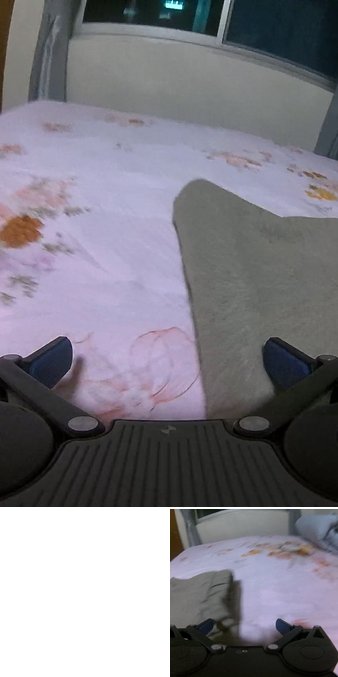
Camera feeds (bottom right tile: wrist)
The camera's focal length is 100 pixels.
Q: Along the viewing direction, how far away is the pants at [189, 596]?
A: 20.4 centimetres
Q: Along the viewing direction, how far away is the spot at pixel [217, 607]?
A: 16.2 centimetres
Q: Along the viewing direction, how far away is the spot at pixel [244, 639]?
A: 16.4 centimetres
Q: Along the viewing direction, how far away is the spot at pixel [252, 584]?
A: 28.6 centimetres
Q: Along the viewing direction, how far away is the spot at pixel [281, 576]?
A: 30.9 centimetres
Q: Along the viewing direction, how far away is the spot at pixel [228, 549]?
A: 61.0 centimetres
